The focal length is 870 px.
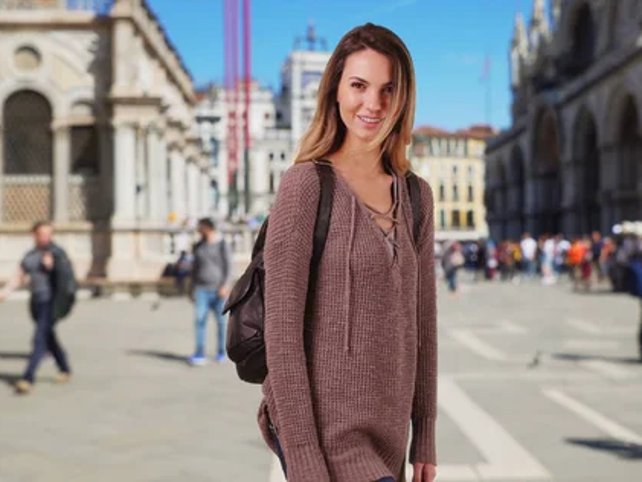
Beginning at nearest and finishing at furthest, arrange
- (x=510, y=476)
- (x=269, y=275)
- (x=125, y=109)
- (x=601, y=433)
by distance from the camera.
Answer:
(x=269, y=275), (x=510, y=476), (x=601, y=433), (x=125, y=109)

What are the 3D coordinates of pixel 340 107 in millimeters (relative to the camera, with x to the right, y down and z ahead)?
(52, -346, 2256)

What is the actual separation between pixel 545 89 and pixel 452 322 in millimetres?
41002

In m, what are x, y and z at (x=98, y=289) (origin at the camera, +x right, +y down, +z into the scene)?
(-5.60, 1.21, 22.22)

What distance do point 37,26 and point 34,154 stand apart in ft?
11.0

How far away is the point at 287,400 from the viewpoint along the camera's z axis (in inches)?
80.8

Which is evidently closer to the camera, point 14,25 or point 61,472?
point 61,472

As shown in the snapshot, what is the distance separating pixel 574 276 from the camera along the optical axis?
29132mm

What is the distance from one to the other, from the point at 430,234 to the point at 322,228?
0.40 m

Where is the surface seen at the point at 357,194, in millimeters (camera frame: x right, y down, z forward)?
(93, -118, 2199)

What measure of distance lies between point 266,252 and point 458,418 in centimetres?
600

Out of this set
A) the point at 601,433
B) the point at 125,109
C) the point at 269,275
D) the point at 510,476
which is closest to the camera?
the point at 269,275

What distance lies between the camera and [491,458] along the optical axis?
6.34 meters

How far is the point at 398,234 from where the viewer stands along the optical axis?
7.30ft

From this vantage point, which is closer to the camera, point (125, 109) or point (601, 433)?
point (601, 433)

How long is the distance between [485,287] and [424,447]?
29158 millimetres

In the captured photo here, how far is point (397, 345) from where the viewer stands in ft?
7.12

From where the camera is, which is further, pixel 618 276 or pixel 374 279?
pixel 618 276

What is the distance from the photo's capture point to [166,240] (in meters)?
24.0

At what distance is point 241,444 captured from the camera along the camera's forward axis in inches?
265

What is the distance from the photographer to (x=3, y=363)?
11.1 metres

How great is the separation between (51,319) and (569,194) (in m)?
41.5

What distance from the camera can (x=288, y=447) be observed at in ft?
6.70
